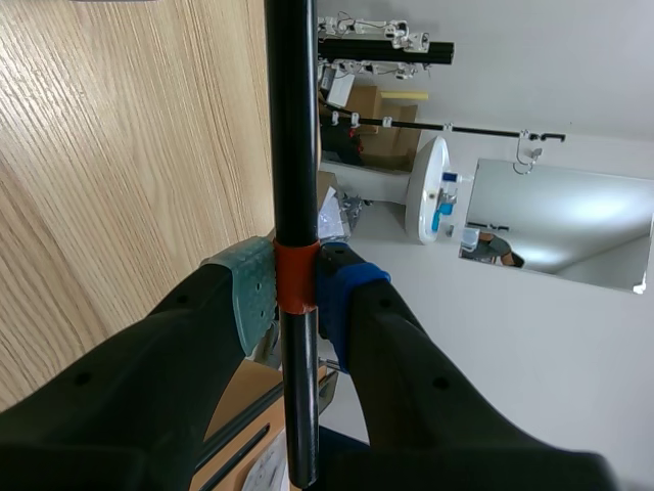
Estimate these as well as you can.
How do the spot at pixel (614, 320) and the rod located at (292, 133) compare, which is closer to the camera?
rod located at (292, 133)
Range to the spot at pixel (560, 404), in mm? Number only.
2041
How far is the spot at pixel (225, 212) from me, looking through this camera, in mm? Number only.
410
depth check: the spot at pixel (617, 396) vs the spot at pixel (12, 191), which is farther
spot at pixel (617, 396)
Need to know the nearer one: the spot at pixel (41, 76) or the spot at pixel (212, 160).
spot at pixel (41, 76)
